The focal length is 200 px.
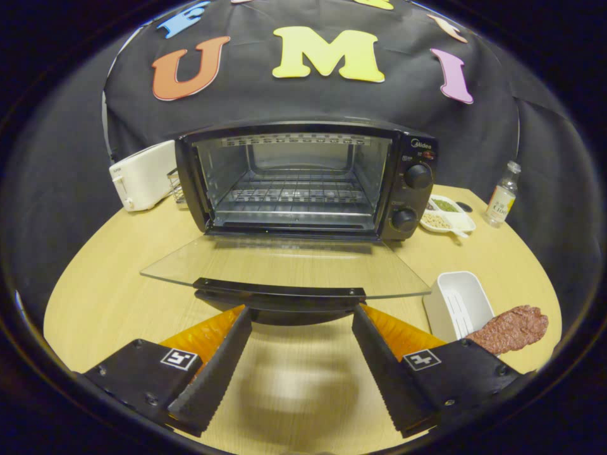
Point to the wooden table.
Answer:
(110, 297)

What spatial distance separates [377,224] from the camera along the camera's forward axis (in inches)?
9.84

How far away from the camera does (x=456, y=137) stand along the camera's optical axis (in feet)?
1.640

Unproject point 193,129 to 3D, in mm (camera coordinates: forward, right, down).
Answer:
(558, -389, -396)

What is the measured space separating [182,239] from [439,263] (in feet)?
1.415

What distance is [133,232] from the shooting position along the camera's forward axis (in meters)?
0.337

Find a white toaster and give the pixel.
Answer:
(143, 175)

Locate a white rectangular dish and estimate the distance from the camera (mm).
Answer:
[459,303], 186 mm

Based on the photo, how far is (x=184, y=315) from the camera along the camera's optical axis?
0.184m

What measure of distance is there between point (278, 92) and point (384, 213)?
0.563m

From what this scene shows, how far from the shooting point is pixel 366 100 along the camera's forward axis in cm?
49.2

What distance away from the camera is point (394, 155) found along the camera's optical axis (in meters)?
0.193

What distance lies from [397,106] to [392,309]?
0.654m

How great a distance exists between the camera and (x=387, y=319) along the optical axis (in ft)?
0.348

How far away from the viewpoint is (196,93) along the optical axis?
1.567ft

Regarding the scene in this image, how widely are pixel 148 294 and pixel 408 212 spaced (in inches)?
14.27

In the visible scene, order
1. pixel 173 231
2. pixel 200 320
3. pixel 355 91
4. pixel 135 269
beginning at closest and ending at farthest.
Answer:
pixel 200 320, pixel 135 269, pixel 173 231, pixel 355 91

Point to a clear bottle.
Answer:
[502, 194]

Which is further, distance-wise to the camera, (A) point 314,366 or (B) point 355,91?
(B) point 355,91

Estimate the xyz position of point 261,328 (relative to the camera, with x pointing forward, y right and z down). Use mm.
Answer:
(180, -43, 118)

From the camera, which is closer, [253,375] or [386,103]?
[253,375]

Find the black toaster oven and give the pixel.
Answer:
(300, 181)
